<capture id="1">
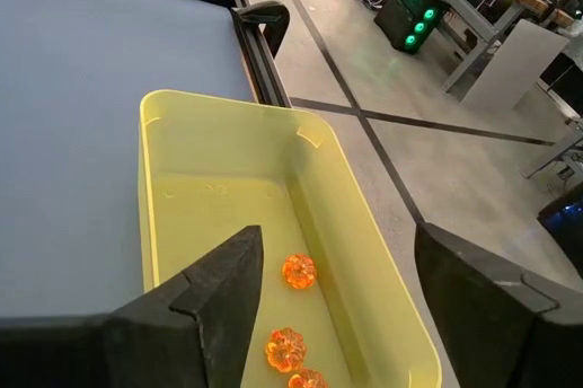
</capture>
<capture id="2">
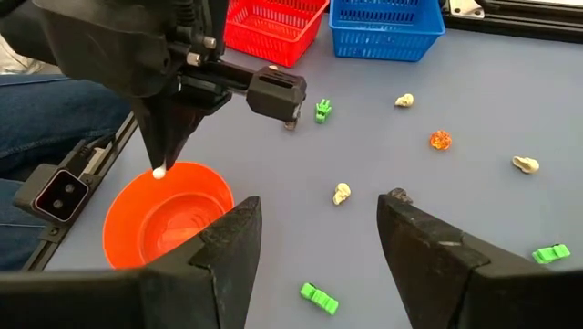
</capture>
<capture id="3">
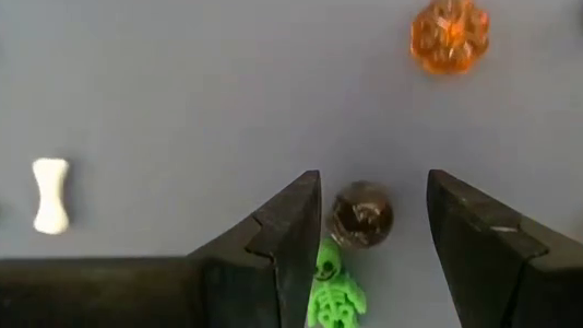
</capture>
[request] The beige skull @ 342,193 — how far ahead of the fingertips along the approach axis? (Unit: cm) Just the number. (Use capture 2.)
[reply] 18.9
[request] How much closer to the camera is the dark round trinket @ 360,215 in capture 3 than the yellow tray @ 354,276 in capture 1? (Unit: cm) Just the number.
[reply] 12.8
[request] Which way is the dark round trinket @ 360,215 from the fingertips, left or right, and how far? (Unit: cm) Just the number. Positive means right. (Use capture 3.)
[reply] -0.5
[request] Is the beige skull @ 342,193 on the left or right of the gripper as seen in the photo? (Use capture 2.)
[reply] right
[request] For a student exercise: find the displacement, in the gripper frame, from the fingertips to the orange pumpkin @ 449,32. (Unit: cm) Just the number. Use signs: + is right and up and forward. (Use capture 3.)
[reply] +2.2, +4.6, +1.3
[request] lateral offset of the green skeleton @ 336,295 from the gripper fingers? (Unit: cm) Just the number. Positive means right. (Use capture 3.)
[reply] -1.2
